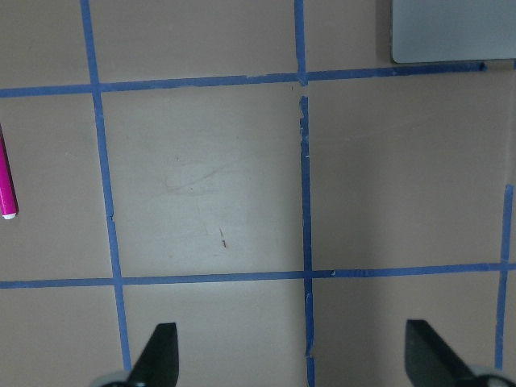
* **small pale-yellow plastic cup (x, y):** not visible
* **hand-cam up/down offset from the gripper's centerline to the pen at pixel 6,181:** 0.040 m up
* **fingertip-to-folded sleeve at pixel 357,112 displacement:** folded sleeve not visible
